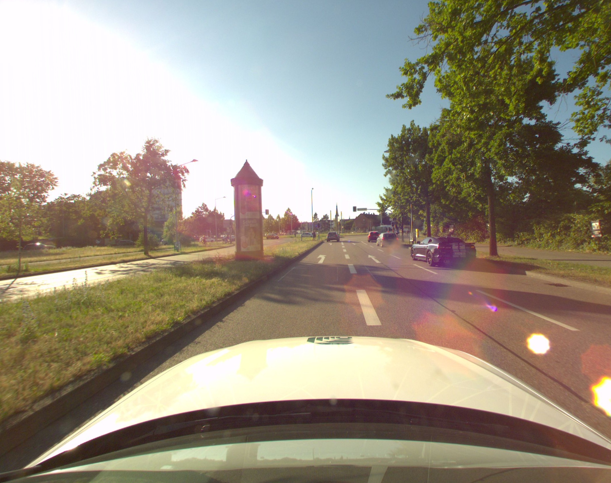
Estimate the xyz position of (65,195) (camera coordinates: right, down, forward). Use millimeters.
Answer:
(-68543, -13188, 84466)

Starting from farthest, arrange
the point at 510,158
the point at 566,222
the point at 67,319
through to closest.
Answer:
the point at 566,222, the point at 510,158, the point at 67,319

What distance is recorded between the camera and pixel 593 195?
14.7 metres

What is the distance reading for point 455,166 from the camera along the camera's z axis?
544 inches

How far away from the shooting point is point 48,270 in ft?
57.9

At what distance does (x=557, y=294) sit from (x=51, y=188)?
3574 inches

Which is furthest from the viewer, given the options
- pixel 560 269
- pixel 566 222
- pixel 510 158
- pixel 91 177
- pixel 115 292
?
pixel 91 177

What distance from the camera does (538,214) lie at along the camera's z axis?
1907 centimetres

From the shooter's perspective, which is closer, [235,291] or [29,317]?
[29,317]

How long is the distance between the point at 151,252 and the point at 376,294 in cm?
3079

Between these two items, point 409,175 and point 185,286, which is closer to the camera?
point 185,286

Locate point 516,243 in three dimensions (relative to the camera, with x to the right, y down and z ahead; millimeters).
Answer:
(15508, 168, 19106)

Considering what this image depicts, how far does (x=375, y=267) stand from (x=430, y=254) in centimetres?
265

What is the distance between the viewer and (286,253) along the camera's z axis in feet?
58.3

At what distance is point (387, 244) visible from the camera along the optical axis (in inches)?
1075

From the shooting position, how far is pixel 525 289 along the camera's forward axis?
6800mm

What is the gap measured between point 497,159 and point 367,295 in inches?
352

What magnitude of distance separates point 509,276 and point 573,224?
32.8ft

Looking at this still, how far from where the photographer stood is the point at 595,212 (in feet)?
41.9

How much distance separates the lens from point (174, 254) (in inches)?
1158

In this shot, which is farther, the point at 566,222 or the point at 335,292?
the point at 566,222

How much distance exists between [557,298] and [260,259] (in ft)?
35.2

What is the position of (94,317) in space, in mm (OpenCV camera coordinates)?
(-3406, 1216, 4808)
